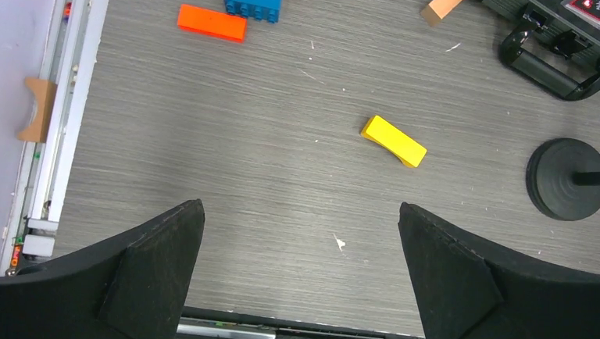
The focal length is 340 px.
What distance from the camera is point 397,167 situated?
42.2 centimetres

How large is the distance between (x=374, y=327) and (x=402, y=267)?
0.266 feet

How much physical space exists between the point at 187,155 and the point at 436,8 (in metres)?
0.349

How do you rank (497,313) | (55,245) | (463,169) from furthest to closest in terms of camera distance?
(463,169)
(55,245)
(497,313)

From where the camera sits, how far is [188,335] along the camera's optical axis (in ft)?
1.274

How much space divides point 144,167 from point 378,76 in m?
0.303

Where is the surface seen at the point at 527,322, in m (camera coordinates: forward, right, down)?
(0.063, 0.043, 0.029)

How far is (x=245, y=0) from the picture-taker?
374 mm

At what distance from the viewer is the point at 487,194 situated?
0.434 metres

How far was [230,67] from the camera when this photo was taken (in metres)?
0.403

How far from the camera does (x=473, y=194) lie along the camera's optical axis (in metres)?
0.432

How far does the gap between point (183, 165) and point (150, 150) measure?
0.137 ft

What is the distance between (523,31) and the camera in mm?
399

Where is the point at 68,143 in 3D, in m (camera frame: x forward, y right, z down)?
(0.397, -0.272, -0.031)

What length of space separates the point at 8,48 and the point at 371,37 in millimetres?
415

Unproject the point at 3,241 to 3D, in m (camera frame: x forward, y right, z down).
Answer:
(0.405, -0.352, 0.086)

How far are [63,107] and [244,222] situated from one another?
255mm

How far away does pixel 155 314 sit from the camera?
0.102 m

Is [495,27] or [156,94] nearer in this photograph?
[156,94]

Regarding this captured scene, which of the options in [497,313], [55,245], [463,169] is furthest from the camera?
[463,169]

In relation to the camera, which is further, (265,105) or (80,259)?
(265,105)

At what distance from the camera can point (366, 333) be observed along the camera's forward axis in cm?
41.6
